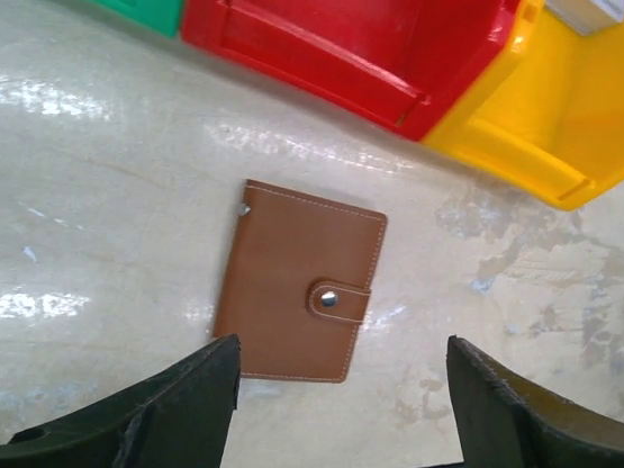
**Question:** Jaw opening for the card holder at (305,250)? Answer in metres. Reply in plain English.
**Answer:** Around 0.080 meters, I'd say.

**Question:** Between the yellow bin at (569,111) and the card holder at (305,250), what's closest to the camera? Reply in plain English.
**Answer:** The closer one is the card holder.

